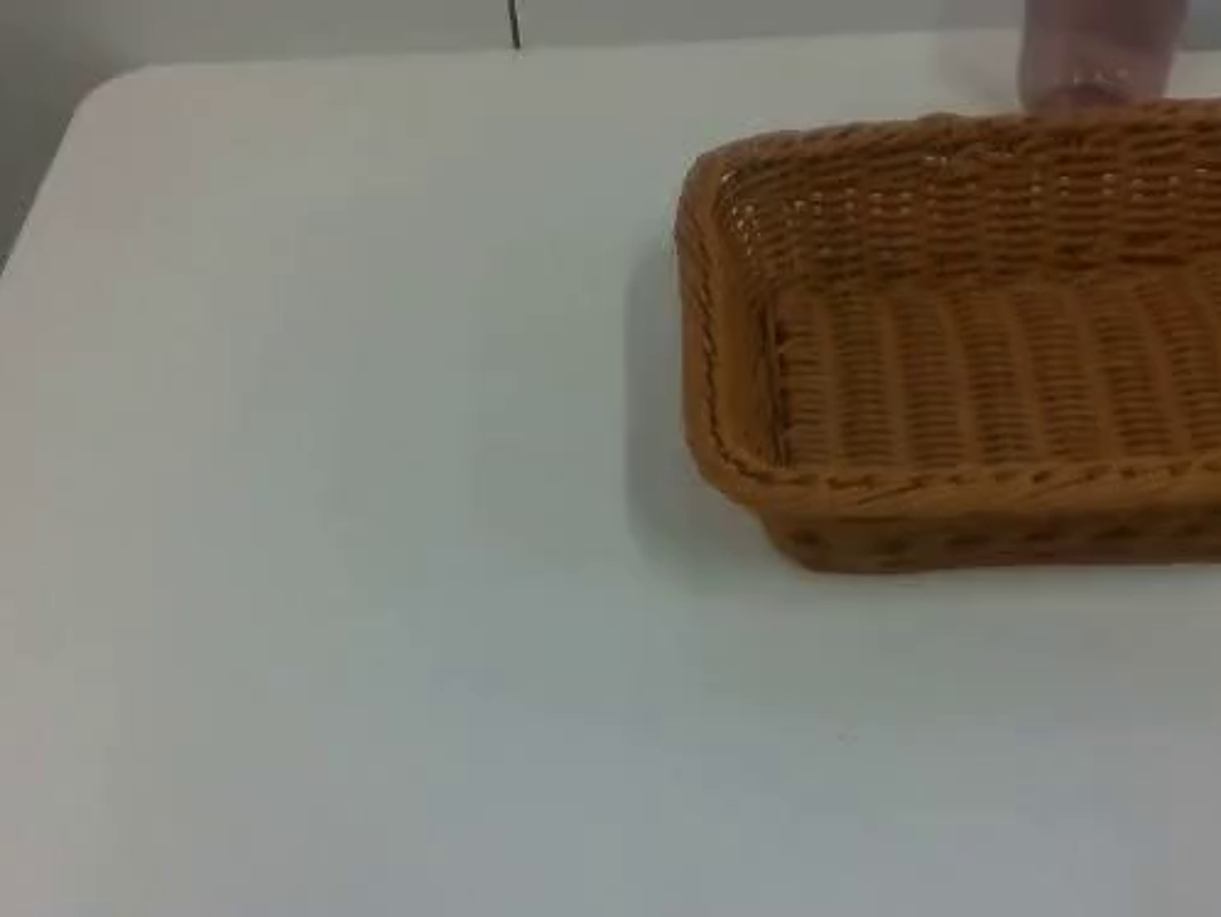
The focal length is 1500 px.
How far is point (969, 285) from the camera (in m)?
0.618
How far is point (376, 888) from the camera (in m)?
0.450
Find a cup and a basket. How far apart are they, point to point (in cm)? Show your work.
Cup: pixel (1102, 50), depth: about 65.6 cm
Basket: pixel (1065, 369), depth: about 57.8 cm
Difference in the image plane: about 15.5 cm
Depth difference = 65.6 - 57.8 = 7.8 cm
Distance = sqrt(difference in the image plane^2 + depth difference^2) = sqrt(15.5^2 + 7.8^2) = 17.4 cm
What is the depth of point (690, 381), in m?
0.515
